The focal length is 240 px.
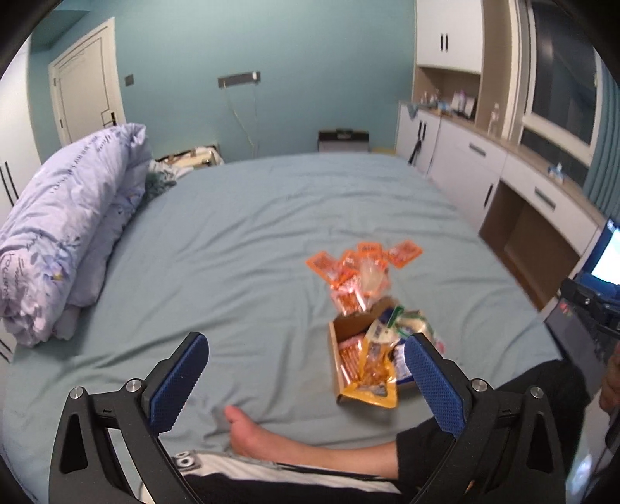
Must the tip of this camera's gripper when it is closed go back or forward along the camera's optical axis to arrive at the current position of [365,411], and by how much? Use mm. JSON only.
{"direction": "forward", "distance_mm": 202}

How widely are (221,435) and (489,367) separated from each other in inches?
20.51

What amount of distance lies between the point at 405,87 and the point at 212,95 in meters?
1.598

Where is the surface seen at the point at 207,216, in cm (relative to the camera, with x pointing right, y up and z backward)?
(-31.7, 15.5, -72.0)

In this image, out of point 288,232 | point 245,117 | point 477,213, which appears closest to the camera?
point 288,232

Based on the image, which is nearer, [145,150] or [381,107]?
[145,150]

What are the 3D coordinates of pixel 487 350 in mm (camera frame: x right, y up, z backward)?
(387, -182, -371)

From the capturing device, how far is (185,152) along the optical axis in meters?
1.558

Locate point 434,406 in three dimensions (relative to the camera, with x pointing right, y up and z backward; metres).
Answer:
(0.057, -0.063, -0.080)

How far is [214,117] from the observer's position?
1513 mm

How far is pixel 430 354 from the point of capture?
0.094 metres

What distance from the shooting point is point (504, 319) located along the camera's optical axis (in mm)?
416

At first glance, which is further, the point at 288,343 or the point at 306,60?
the point at 306,60

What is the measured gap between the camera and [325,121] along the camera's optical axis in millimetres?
1676

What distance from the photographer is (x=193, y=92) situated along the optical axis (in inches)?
52.25

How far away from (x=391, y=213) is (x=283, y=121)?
1.406 m

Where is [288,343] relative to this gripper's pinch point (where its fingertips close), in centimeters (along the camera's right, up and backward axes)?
(-3.1, -11.3, -29.9)

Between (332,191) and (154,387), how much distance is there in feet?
2.701

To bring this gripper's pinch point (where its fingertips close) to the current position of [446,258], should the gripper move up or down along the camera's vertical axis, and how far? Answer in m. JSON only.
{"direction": "up", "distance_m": 0.053}

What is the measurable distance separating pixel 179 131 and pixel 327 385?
6.658 ft

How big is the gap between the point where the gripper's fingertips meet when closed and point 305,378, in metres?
0.297

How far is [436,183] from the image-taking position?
4.788 ft

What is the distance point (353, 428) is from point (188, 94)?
2.123m

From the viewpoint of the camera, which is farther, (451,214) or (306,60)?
(306,60)

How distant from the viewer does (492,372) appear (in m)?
0.334

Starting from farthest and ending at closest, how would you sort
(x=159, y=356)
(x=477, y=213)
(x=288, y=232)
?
(x=477, y=213) → (x=288, y=232) → (x=159, y=356)

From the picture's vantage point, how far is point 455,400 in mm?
65
